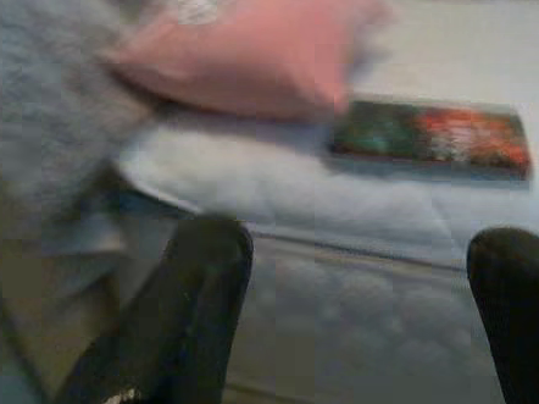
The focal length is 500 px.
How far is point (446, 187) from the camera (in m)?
0.496
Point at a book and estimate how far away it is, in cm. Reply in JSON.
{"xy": [476, 139], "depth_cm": 53.7}
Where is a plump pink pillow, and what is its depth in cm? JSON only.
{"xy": [259, 40], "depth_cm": 52.4}
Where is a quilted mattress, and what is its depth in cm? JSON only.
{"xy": [361, 322], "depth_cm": 54.7}
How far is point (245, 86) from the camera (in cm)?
53.2
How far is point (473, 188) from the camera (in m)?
0.490
